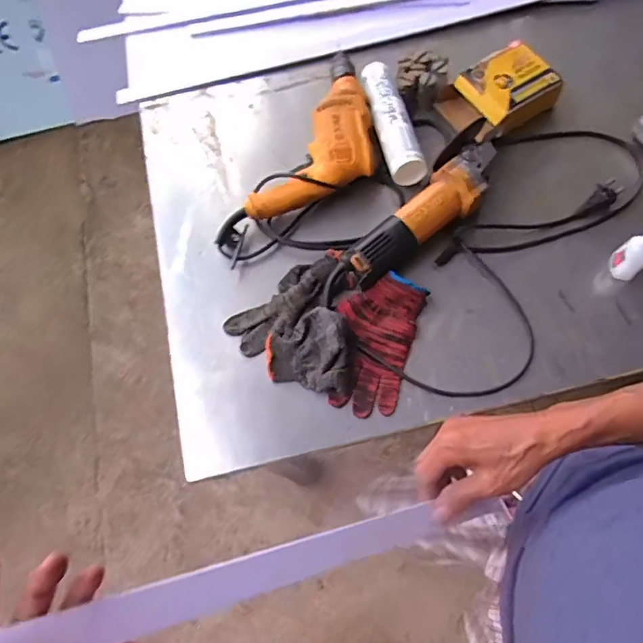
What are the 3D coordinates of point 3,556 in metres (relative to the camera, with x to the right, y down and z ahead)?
(-0.849, 0.627, 1.336)

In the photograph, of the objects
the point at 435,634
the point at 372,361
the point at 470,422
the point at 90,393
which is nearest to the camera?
the point at 470,422

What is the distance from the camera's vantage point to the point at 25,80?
1.734m

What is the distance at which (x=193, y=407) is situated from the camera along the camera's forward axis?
26.14 inches

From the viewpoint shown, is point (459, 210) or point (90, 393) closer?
point (459, 210)

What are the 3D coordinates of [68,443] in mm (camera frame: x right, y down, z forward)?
(-727, 351, 1441)

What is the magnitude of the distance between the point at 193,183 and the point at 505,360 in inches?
20.85

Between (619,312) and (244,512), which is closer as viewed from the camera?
(619,312)

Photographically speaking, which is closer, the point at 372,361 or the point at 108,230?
the point at 372,361

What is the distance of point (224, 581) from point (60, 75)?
6.366 ft

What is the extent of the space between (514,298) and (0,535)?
1.464 metres

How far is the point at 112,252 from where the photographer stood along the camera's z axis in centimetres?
163.8

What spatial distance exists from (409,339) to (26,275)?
4.976ft

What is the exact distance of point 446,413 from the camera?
64.0cm

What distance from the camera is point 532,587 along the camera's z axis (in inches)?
15.54

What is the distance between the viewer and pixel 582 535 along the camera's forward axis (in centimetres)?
37.9

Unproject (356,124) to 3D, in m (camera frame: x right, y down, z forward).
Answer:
(0.051, -0.286, 0.729)

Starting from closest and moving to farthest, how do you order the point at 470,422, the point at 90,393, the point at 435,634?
the point at 470,422 < the point at 435,634 < the point at 90,393

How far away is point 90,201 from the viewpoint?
1665 mm

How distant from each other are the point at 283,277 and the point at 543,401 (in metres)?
0.384

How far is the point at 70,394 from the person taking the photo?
1.488m

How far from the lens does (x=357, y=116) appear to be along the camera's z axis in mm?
736

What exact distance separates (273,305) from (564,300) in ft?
1.290
